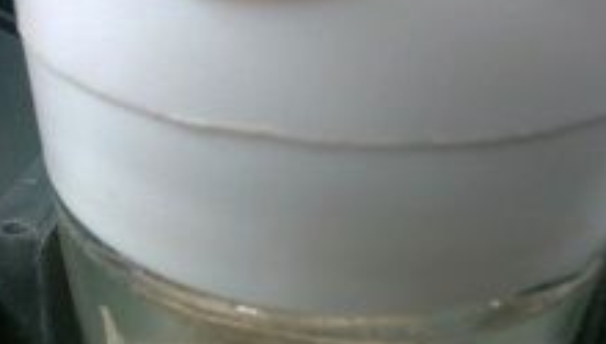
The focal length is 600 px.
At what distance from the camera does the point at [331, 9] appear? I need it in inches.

1.6

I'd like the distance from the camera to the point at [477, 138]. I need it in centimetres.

4.8

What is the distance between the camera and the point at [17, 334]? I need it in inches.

2.8

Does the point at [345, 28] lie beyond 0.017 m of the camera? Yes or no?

yes

